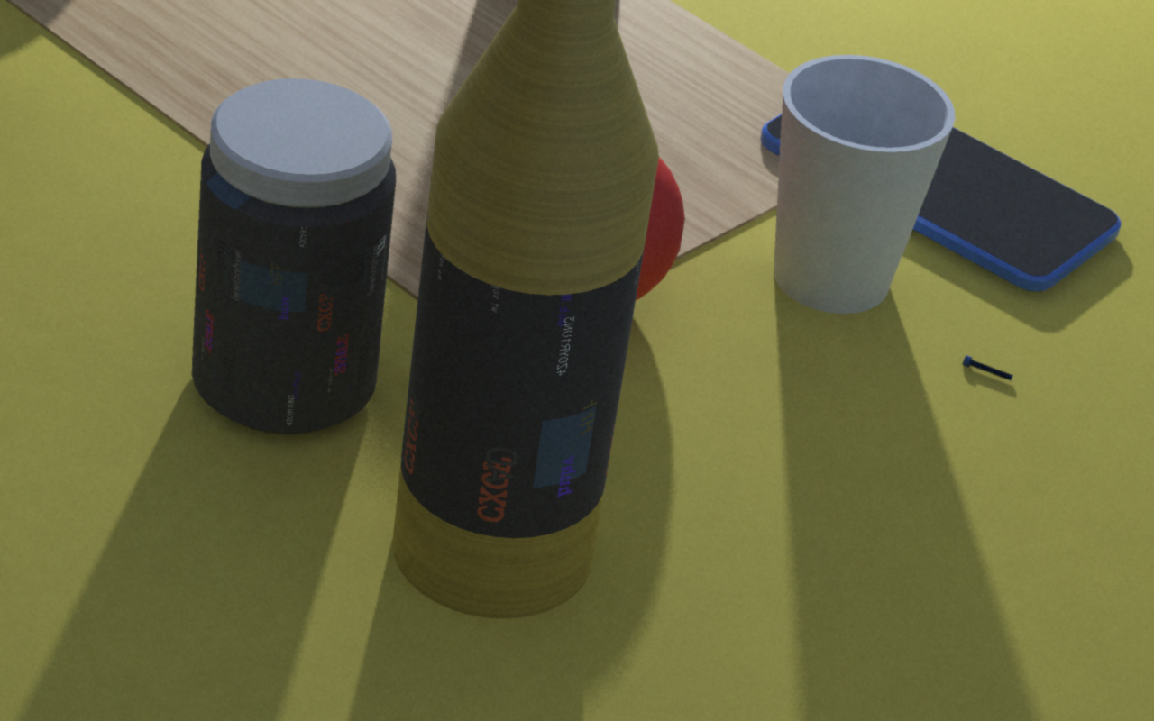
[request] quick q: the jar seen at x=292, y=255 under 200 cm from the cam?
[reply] Yep.
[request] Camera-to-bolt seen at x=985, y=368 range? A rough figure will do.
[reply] 121 cm.
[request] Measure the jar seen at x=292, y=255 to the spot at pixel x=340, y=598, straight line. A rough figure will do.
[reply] 13 cm.
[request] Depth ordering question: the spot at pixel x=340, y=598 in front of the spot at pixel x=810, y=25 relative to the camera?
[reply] Yep.
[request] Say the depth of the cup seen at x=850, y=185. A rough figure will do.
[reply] 118 cm.
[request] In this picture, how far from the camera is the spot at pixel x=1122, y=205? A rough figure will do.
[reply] 132 cm.
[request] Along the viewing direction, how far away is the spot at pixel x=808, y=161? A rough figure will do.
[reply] 118 cm.
